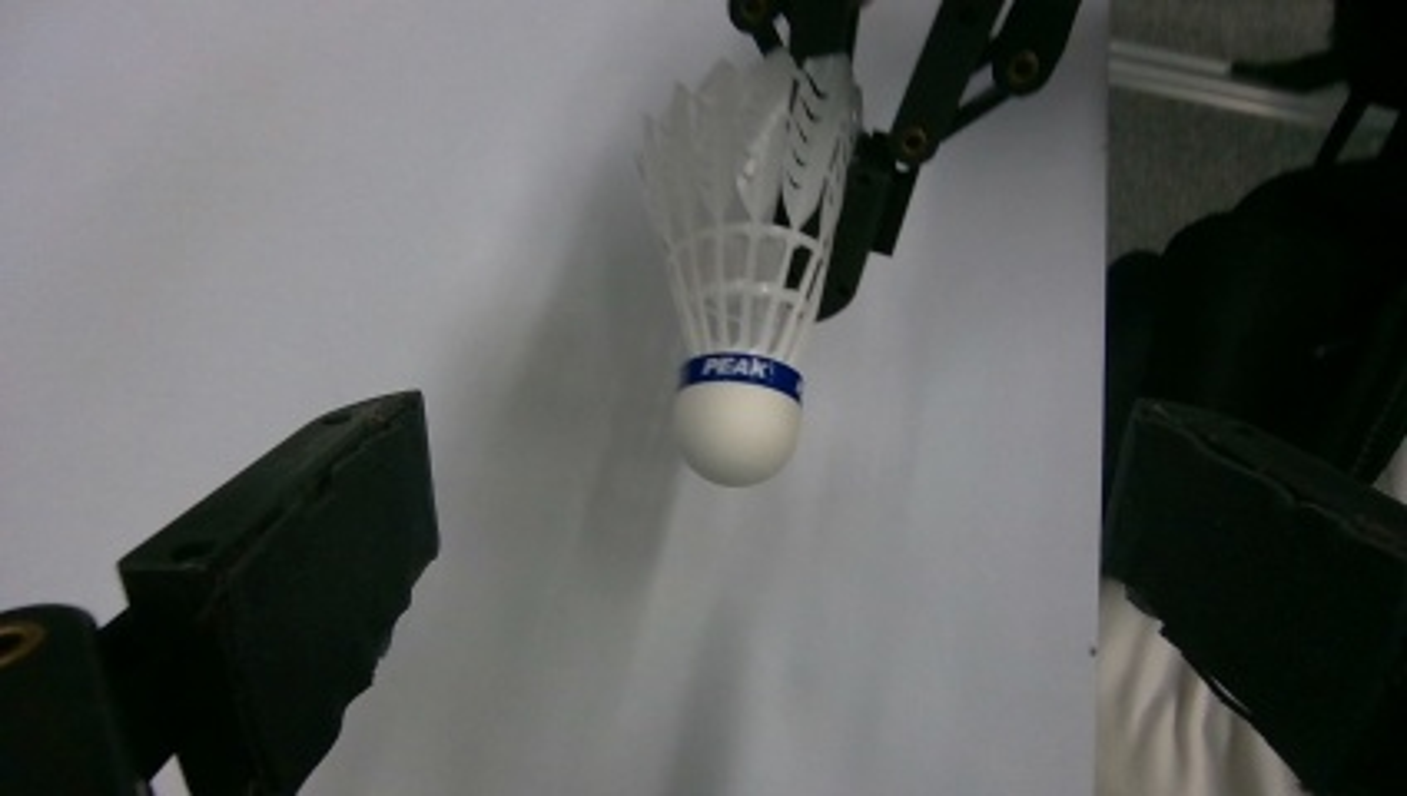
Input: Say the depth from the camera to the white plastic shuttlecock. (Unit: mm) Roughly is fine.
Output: 143
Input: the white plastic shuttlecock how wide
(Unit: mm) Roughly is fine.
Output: 34
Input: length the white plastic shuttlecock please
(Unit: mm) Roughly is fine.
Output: 84
